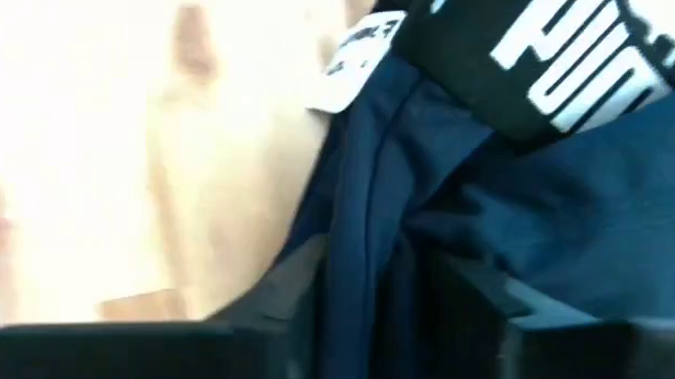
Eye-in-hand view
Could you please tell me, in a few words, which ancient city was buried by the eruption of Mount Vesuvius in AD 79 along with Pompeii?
Herculaneum
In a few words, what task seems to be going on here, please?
Handling or folding a garment
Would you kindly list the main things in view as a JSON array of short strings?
["dark navy garment", "black area with white lettering", "white tag", "pale wooden surface", "dark gripper parts"]
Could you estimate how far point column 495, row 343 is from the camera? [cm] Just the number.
6.2
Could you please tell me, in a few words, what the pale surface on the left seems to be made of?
Light-coloured wood
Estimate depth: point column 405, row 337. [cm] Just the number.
9.8
